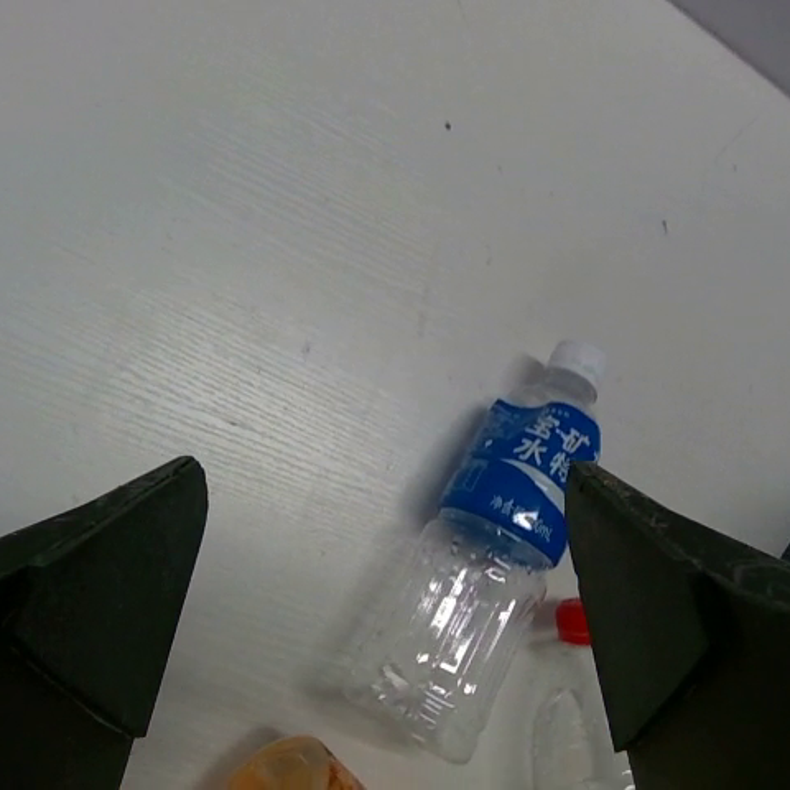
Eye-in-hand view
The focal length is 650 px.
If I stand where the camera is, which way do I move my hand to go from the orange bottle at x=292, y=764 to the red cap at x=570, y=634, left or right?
Right.
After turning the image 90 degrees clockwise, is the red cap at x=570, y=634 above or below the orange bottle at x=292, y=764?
Below.
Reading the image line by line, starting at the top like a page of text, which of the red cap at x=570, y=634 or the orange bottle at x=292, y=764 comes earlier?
The red cap.
